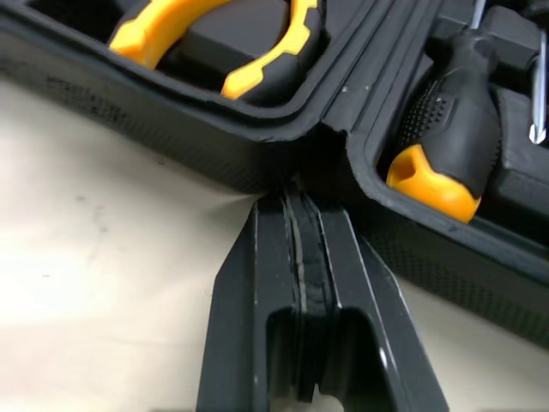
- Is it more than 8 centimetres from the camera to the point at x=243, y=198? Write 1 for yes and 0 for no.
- 1
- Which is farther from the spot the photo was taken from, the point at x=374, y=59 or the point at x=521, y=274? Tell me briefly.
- The point at x=374, y=59 sits farther back.
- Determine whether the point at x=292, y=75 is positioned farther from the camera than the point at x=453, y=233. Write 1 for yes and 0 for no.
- 1
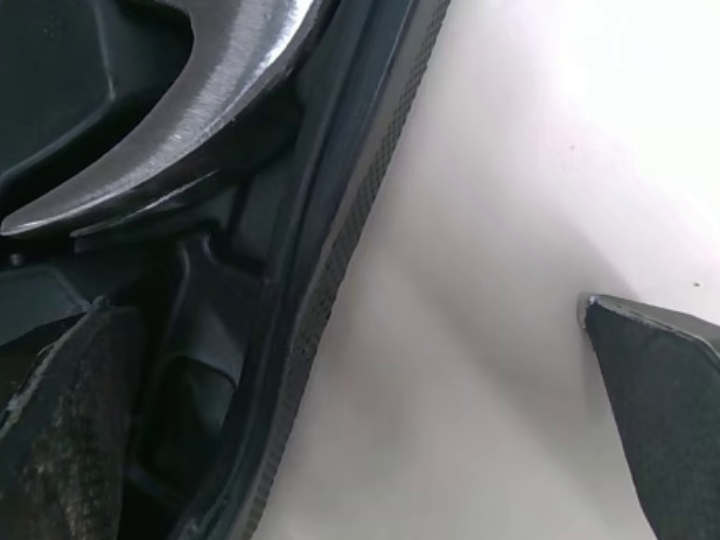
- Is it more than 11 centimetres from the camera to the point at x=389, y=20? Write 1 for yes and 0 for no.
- 0
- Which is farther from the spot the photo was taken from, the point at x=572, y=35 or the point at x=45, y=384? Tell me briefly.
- The point at x=572, y=35 sits farther back.
